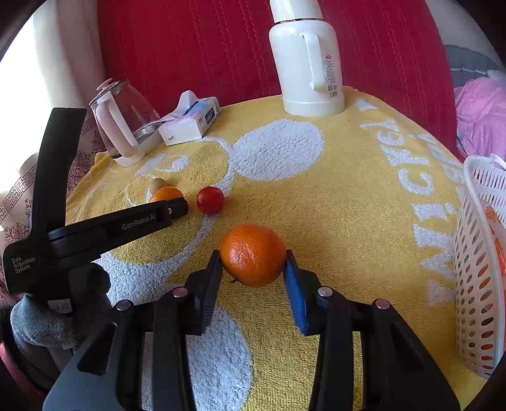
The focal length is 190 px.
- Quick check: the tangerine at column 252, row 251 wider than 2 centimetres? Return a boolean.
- True
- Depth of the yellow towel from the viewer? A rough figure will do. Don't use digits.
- Seventeen centimetres.
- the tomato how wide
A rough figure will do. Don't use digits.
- Three centimetres.
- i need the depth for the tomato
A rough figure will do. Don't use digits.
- Nineteen centimetres.
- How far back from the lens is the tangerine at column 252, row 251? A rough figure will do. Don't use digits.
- Ten centimetres.
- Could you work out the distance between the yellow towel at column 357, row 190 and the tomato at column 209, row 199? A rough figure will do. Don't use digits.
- Fifteen centimetres.
